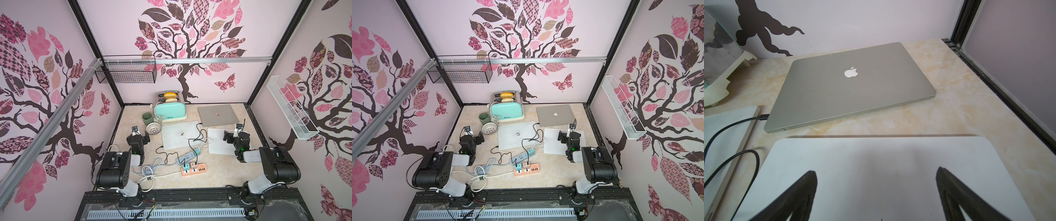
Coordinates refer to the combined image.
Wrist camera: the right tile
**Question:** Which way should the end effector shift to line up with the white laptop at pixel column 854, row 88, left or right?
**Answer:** Pretty sure it's left.

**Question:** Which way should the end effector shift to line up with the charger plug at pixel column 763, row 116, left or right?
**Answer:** Pretty sure it's left.

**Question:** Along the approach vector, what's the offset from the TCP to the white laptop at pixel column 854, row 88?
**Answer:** 7.0 inches forward.

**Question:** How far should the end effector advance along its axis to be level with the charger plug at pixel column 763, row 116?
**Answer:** Looks like 5.1 inches.

